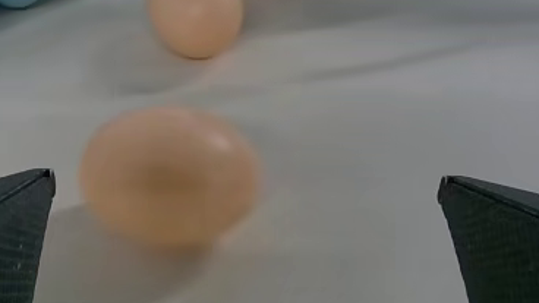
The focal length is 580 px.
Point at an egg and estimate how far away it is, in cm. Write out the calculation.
Pixel: (170, 174)
Opposite edges: (79, 168), (259, 186)
Apparent size = sqrt((259 - 79)^2 + (186 - 168)^2) = 181 px
Physical size ≈ 5.2 cm
Depth = focal length * physical size / apparent size = 580 * 5.2 / 181 = 16.7 cm
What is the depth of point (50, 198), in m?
0.104
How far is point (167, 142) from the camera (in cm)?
15.7
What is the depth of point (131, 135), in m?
0.160
